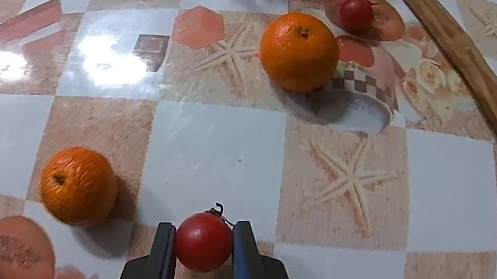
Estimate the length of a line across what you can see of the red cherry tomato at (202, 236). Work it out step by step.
True size ≈ 2.1 cm
Endpoints: (193, 214), (217, 268)
Size in pixels = √((217 - 193)² + (268 - 214)²) = 59 px
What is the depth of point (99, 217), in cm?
13.6
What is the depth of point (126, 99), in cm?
17.0
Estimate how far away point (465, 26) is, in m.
0.160
